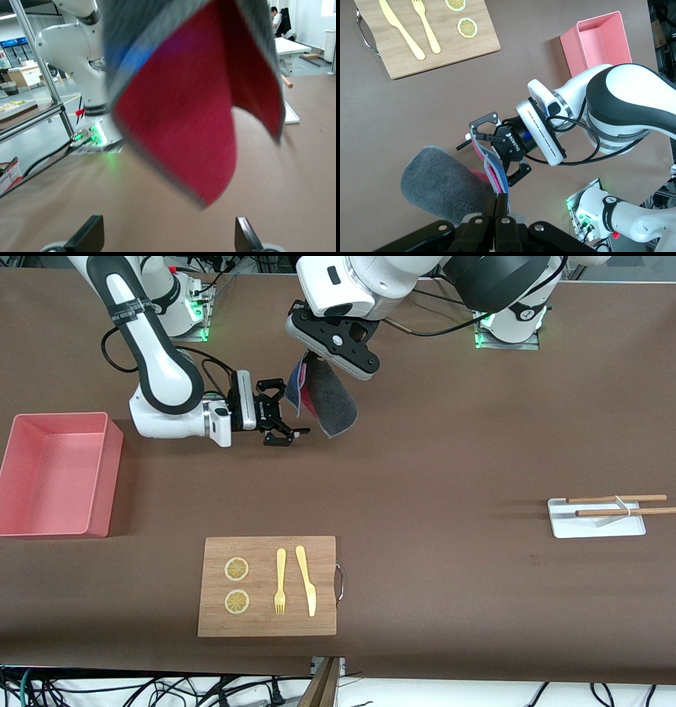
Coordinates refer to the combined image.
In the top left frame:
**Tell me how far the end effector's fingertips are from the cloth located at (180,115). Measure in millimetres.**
~78 mm

